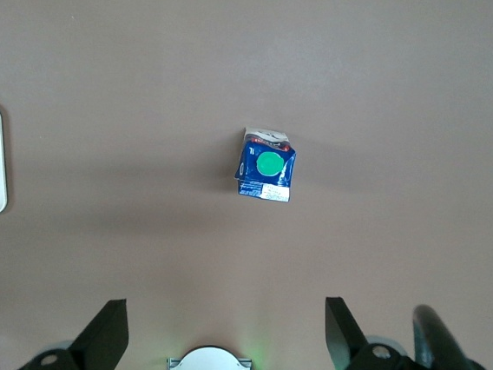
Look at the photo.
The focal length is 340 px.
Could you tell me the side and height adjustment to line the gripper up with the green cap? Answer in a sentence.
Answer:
Move 43 mm to the right and 48 mm up to align with the green cap.
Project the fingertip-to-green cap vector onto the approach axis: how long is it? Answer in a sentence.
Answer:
The green cap is 290 mm ahead.
